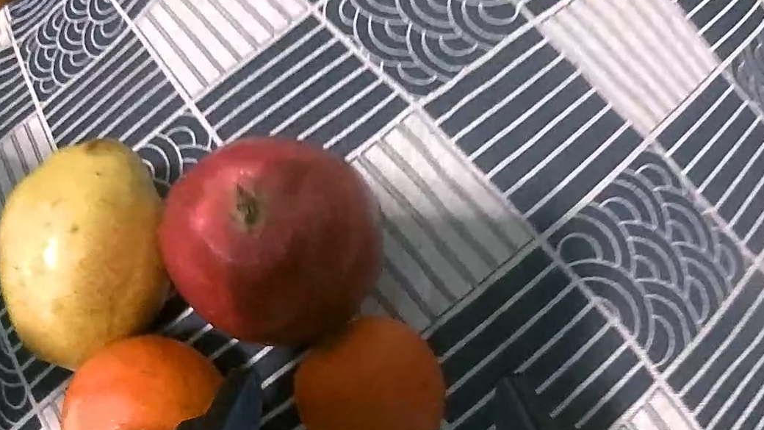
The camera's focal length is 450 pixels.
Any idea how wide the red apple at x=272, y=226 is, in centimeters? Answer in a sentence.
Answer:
The red apple at x=272, y=226 has a width of 6.5 centimeters.
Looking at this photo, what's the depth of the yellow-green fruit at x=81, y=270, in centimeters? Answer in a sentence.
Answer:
From where the picture was taken, the yellow-green fruit at x=81, y=270 is about 12.1 centimeters away.
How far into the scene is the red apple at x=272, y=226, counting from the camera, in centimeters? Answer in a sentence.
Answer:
The range from the camera to the red apple at x=272, y=226 is 11.7 centimeters.
